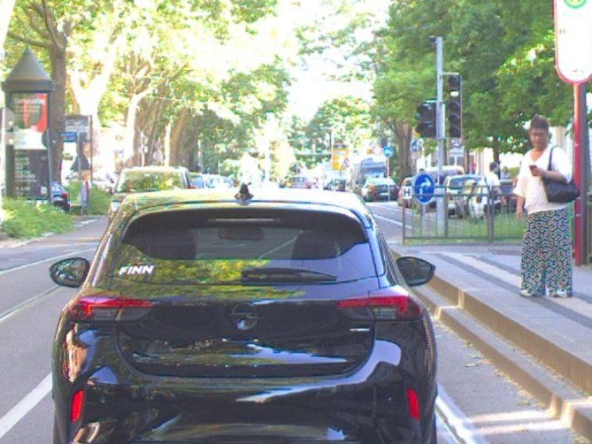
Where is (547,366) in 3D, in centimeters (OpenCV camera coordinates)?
(177, 101, 2135)

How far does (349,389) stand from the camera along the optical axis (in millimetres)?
12554

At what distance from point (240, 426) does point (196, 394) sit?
0.78 feet

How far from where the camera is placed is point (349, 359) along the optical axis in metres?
12.5

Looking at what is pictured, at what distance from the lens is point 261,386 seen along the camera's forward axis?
12539 mm

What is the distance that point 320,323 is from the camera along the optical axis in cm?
1248

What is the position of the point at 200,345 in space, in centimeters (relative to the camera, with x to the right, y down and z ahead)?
(-40, 51, 1270)

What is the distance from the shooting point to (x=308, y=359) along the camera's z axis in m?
12.6

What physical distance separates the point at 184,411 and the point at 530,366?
10.1 meters

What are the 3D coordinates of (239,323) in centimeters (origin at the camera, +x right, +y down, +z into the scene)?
(-24, 42, 1259)

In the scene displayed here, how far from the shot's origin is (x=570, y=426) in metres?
17.9

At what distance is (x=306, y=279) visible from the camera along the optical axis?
1263 cm

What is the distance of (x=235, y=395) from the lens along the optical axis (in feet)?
40.9

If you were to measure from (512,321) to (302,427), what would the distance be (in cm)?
1469

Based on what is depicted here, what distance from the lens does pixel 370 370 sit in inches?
495

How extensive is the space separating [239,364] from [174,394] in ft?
0.97

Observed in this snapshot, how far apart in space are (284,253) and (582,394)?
20.2 ft

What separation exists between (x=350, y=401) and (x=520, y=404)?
724cm
